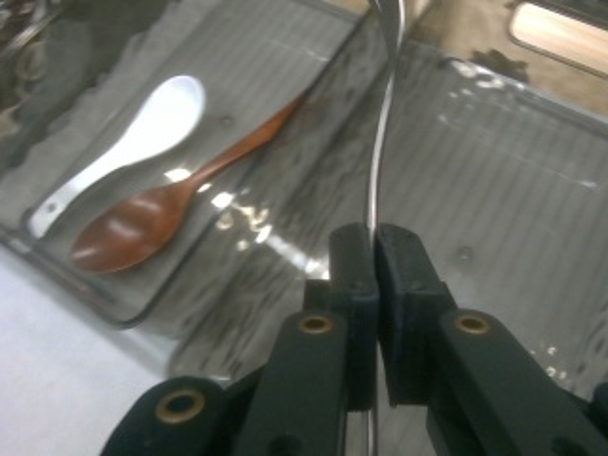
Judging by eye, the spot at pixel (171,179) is 0.269 m from the camera.
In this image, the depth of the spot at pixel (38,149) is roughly 0.292 m.
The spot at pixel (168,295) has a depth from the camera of 0.241 m.
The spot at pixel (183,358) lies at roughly 0.228 m from the camera.
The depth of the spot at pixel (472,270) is 0.226 m.
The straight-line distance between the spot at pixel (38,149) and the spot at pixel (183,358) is 0.180 m.
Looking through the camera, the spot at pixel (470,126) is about 0.260 m away.
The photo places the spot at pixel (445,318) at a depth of 0.069 m.
